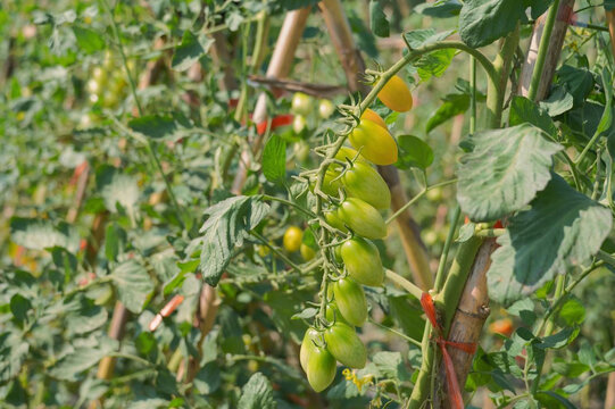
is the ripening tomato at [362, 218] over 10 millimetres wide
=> Yes.
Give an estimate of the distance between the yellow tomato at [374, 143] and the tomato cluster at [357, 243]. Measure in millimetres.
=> 81 millimetres.
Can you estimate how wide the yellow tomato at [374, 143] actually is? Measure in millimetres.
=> 26 millimetres.
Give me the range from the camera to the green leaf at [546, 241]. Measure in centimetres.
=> 67.4 centimetres.
